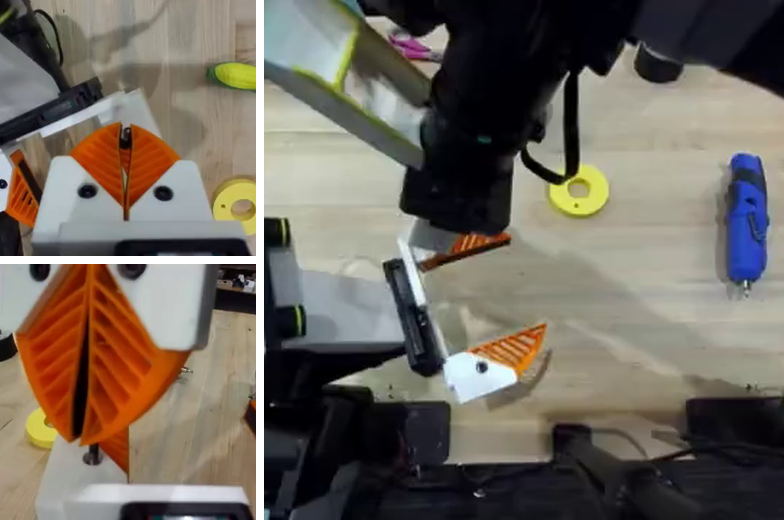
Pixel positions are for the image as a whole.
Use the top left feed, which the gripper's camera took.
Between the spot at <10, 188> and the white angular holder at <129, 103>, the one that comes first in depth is the white angular holder at <129, 103>.
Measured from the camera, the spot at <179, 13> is 14.4 inches away.
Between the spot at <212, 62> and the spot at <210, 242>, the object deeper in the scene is the spot at <212, 62>.
